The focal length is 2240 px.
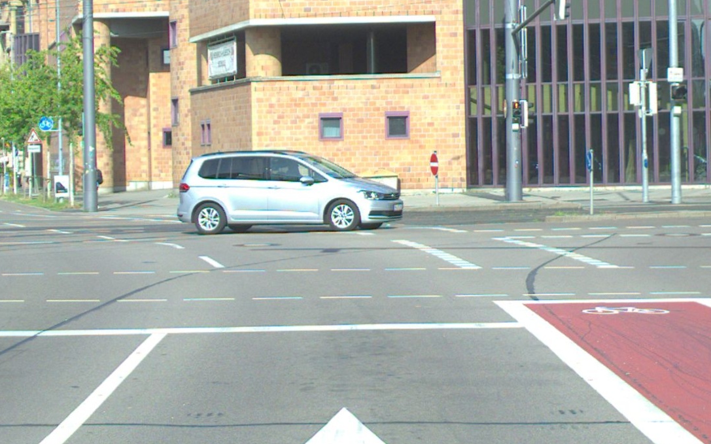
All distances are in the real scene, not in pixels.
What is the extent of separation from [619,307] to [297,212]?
2297 centimetres

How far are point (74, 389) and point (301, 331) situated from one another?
4.56 metres

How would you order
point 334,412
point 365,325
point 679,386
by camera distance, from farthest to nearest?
1. point 365,325
2. point 679,386
3. point 334,412

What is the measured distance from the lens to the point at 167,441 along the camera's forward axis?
38.6 feet

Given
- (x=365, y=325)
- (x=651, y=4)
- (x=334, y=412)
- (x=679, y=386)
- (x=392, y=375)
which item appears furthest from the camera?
(x=651, y=4)

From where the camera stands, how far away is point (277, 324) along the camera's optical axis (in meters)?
19.4

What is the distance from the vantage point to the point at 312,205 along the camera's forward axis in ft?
144

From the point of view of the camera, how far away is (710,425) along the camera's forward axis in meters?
12.2

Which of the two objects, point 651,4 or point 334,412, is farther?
point 651,4

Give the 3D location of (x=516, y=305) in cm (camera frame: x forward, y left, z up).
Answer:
(2167, -156, -81)

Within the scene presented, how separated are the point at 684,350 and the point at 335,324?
3.66 metres

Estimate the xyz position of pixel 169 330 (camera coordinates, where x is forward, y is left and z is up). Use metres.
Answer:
(18.73, 1.55, -0.90)

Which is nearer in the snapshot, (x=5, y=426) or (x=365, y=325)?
(x=5, y=426)

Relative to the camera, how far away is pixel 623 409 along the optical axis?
1302 cm

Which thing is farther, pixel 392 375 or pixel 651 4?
pixel 651 4

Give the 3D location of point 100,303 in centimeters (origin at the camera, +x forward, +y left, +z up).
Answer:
(2247, 255, -81)

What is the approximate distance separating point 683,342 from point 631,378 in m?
2.63

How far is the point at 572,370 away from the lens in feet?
50.2

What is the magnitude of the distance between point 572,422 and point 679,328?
6368mm

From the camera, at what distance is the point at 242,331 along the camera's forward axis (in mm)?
18734

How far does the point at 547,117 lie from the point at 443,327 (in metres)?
54.8

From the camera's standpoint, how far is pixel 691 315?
2018cm

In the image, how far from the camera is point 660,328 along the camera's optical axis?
61.0ft
